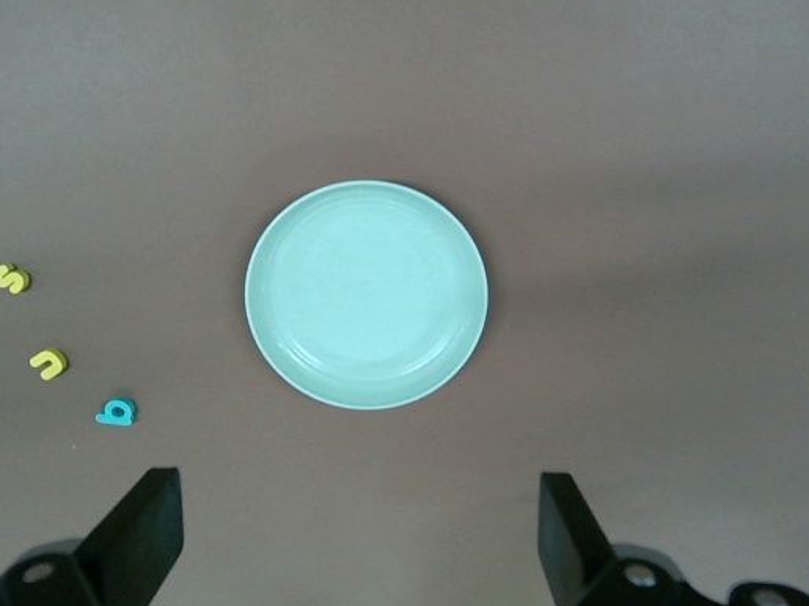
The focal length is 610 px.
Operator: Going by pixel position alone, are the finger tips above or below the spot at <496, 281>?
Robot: Below.
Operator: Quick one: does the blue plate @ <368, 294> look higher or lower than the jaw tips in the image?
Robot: Higher.
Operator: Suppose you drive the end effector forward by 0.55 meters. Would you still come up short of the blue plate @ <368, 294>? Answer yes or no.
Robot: No.
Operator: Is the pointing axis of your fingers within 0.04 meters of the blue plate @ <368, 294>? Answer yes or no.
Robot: Yes.
